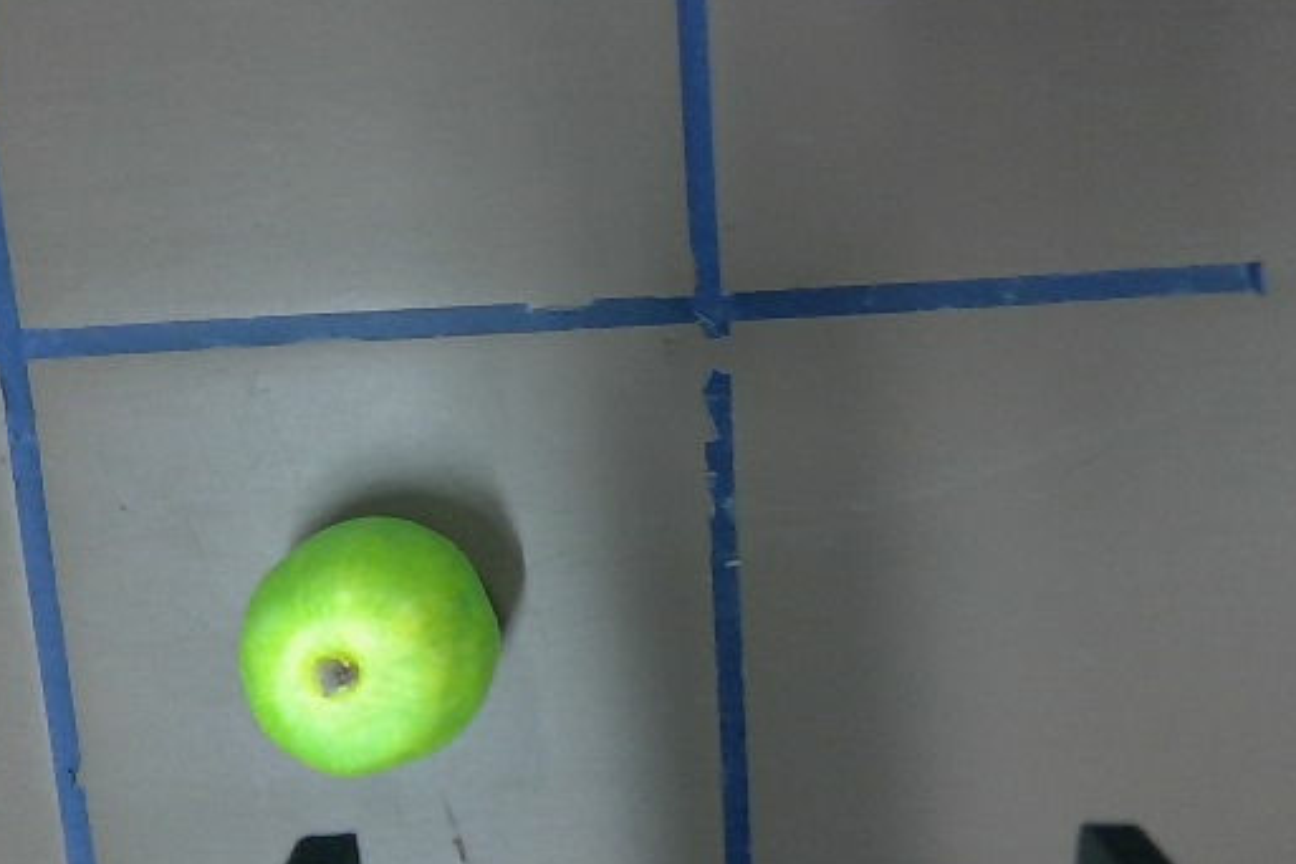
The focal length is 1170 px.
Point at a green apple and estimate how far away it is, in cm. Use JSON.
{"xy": [370, 655], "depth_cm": 35.4}
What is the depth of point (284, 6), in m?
0.380
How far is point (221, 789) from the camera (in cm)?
42.8
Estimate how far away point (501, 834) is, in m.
0.435
